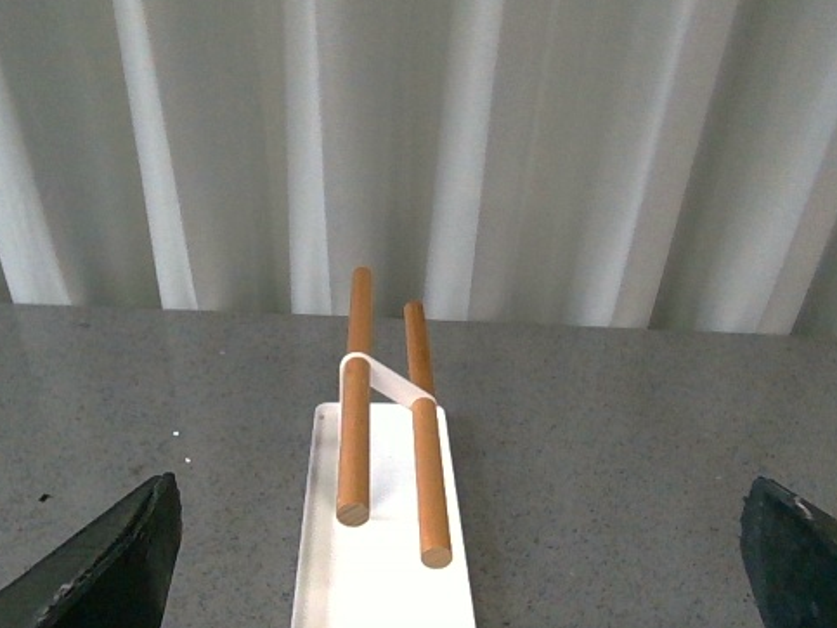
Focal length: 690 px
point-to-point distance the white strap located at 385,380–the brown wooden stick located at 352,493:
4.3 in.
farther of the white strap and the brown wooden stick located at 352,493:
The white strap.
